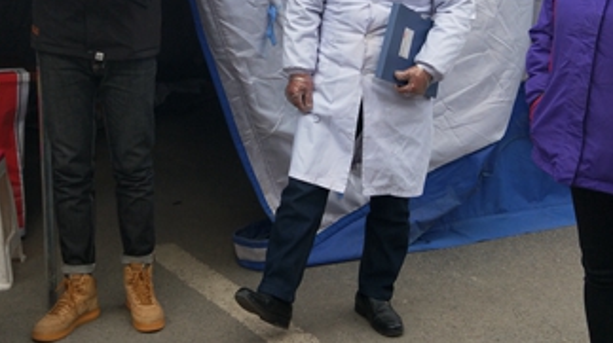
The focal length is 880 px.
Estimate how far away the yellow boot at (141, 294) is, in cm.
275.0
